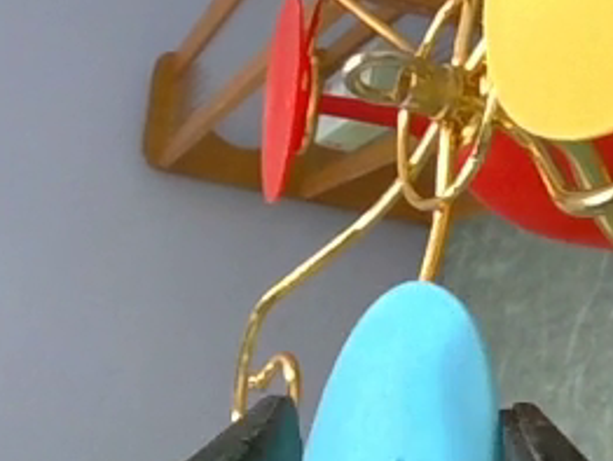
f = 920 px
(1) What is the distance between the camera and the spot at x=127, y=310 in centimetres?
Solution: Approximately 84.1cm.
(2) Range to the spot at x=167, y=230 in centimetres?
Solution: Approximately 86.5cm.
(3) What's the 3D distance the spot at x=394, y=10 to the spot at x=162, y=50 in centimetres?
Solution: Approximately 52.2cm.
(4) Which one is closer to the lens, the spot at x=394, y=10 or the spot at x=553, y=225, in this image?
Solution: The spot at x=553, y=225.
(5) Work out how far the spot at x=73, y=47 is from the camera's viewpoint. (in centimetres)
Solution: Approximately 87.3cm.
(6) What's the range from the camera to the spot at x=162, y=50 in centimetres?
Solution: Approximately 89.8cm.
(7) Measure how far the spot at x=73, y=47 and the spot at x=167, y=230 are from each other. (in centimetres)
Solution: Approximately 18.2cm.
